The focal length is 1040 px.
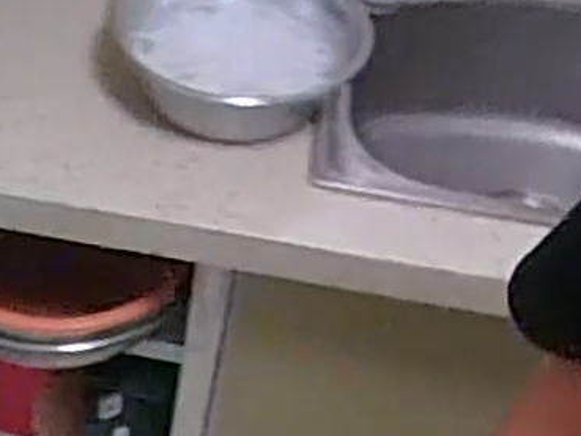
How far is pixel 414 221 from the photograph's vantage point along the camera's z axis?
3.189 ft

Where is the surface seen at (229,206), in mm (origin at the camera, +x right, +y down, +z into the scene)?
(-57, -10, 955)

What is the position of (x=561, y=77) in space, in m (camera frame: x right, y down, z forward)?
(0.316, -0.168, 1.315)

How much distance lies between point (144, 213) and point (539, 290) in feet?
1.641

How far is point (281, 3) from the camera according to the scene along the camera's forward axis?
3.596 ft

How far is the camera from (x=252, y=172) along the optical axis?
994mm

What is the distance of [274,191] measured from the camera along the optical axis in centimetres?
97.6

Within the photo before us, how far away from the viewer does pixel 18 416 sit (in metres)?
1.457

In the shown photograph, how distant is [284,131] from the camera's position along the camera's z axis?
1.023 m

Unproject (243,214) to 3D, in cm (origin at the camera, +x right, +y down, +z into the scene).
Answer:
(-4.4, -0.3, 95.1)

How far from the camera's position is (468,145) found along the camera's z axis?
4.388 feet

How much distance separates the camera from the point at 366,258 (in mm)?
965

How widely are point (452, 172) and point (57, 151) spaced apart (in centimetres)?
55.1

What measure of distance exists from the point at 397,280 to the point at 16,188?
1.179ft

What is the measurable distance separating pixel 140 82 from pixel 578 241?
2.010 ft

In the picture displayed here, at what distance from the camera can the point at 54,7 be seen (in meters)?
1.140
